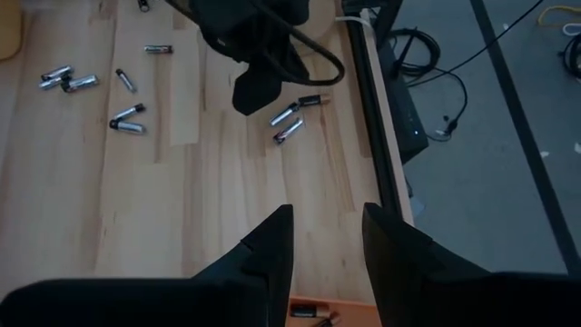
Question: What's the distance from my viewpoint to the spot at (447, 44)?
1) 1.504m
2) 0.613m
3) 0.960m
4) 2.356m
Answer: 1) 1.504m

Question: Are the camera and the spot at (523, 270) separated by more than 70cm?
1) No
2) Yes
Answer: 2) Yes

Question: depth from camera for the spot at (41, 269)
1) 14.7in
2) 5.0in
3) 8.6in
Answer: 1) 14.7in

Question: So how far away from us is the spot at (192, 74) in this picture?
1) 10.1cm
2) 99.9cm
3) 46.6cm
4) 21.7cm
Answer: 3) 46.6cm

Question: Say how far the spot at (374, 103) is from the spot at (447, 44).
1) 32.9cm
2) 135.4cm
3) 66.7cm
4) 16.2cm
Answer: 2) 135.4cm

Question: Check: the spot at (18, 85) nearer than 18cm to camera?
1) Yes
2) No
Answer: 2) No

